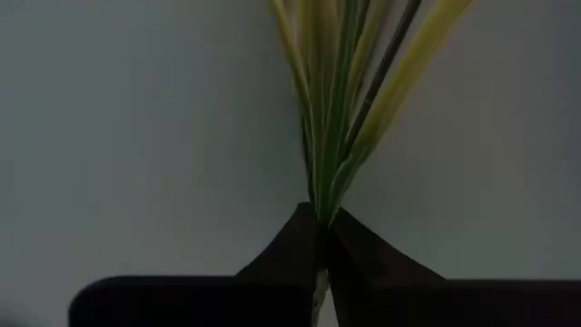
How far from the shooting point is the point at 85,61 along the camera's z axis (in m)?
0.135

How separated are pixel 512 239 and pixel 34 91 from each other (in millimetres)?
228

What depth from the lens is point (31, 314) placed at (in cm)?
15.5

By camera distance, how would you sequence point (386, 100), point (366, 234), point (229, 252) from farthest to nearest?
point (229, 252) → point (386, 100) → point (366, 234)

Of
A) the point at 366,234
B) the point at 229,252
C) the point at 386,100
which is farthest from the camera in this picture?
the point at 229,252

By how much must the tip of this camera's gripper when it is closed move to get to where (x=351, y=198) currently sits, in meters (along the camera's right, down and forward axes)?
(0.015, -0.004, 0.021)

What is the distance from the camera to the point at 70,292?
152 millimetres

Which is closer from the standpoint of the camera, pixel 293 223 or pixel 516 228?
pixel 293 223

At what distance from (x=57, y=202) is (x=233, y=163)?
92 mm

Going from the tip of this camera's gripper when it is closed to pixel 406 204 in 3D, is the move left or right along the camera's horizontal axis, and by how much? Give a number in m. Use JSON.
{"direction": "right", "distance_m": 0.039}

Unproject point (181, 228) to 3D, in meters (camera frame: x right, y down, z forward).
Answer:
(-0.054, 0.030, 0.142)

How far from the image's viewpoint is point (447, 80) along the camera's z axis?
122 millimetres

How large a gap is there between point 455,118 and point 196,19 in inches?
4.66

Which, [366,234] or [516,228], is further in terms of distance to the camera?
[516,228]

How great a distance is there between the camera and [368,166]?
0.128 metres

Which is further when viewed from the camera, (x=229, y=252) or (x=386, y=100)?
(x=229, y=252)

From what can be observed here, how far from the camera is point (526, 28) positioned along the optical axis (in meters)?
0.116

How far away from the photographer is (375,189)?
130 millimetres

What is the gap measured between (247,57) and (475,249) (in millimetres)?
131

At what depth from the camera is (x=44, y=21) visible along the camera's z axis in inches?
5.31

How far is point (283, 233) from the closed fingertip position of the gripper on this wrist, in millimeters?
32

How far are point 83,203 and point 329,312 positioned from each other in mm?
130

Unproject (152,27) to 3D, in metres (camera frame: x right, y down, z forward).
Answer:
(-0.063, -0.061, 0.131)

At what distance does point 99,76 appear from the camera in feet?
0.445

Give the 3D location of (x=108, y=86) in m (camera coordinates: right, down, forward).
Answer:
(-0.085, -0.036, 0.136)

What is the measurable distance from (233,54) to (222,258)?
0.308ft

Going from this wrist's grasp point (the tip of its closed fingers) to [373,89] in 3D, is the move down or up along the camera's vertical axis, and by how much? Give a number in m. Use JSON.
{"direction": "up", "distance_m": 0.049}
